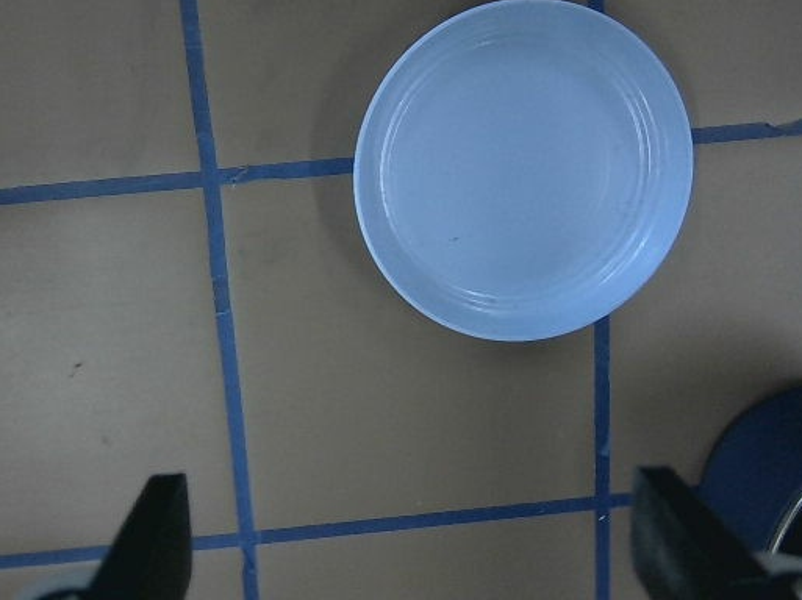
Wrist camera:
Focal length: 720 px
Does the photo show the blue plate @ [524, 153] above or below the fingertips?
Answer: above
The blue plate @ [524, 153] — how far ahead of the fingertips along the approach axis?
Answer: 29.2 cm
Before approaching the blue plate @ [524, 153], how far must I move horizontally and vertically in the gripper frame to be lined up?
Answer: right by 9.3 cm / up by 7.5 cm
